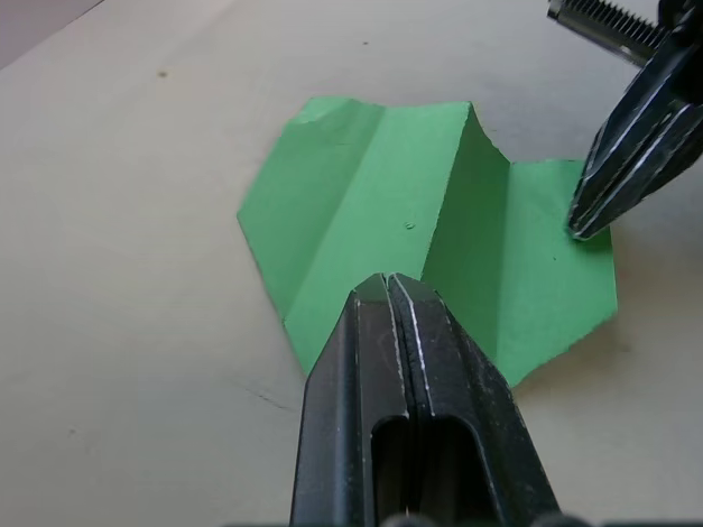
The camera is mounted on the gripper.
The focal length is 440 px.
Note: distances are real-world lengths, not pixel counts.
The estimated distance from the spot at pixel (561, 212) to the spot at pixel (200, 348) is 14.0 cm.
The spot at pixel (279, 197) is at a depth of 16.7 cm.
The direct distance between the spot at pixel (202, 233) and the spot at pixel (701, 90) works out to 17.6 cm.
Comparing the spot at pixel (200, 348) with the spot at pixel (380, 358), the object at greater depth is the spot at pixel (200, 348).
